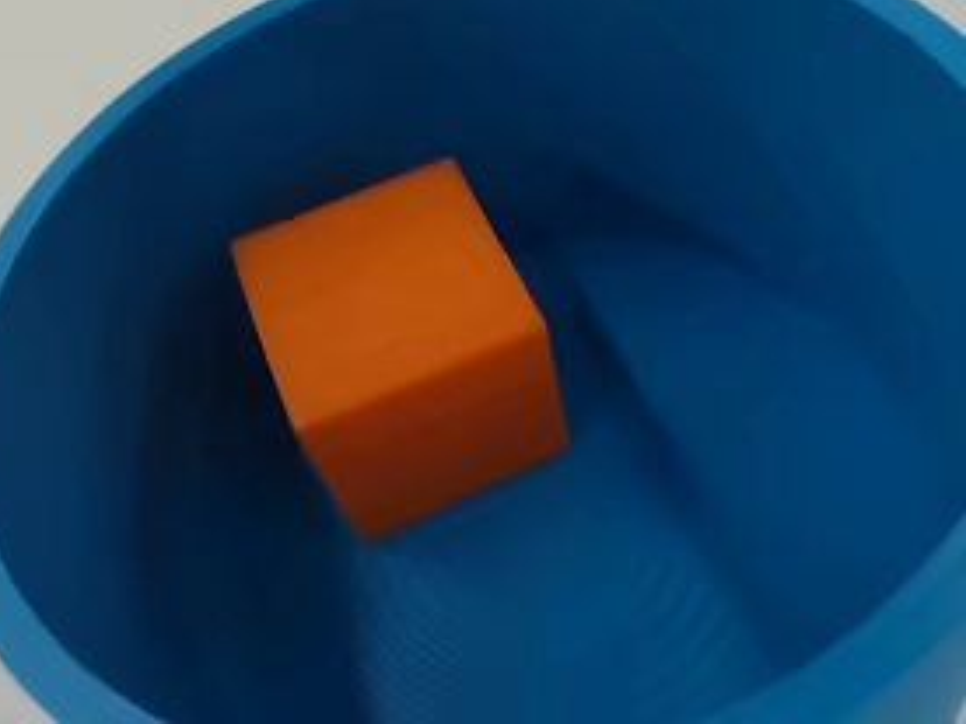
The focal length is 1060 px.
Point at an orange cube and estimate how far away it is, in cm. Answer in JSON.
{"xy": [400, 344], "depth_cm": 20.5}
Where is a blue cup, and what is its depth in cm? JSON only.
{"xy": [40, 410], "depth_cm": 18.5}
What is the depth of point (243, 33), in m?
0.208
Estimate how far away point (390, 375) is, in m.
0.201
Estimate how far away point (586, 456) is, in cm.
24.4
